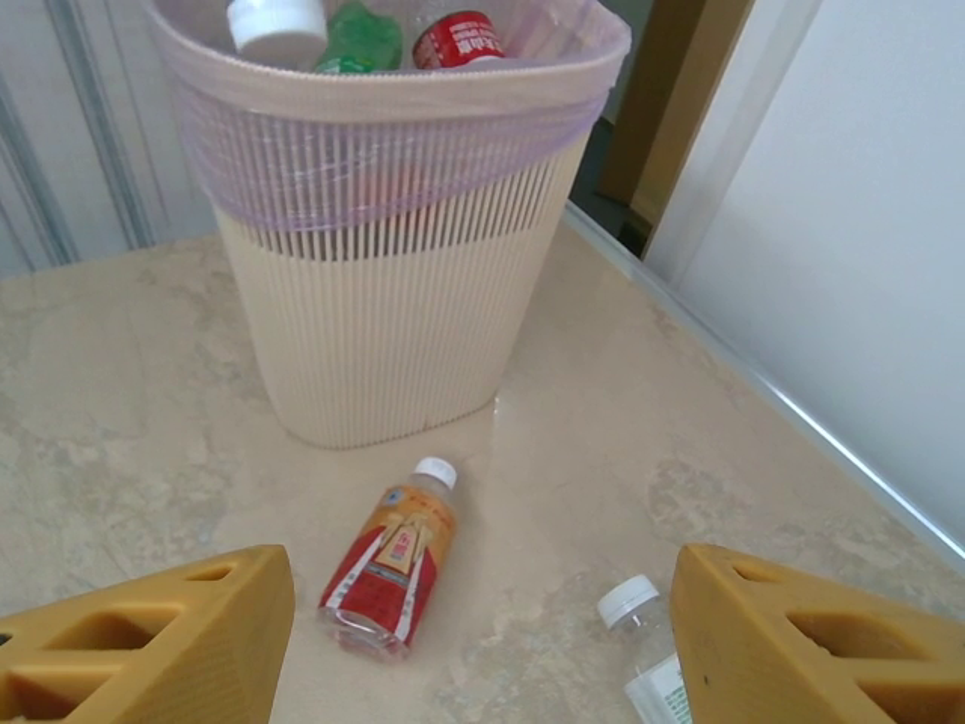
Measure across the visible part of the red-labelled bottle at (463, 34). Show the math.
Real span ≈ 5.5 cm
Edges: (418, 34), (496, 34)
Apparent span = 496 - 418 = 78 px
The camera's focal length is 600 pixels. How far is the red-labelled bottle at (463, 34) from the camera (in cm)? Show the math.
Depth = focal length · real span / apparent span = 600 · 5.5 / 78 = 42.3 cm
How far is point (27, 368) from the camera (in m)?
0.480
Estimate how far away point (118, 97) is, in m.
0.558
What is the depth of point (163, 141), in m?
0.605
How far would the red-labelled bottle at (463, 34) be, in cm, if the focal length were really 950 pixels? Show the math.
Depth = focal length · real span / apparent span = 950 · 5.5 / 78 = 67.0 cm
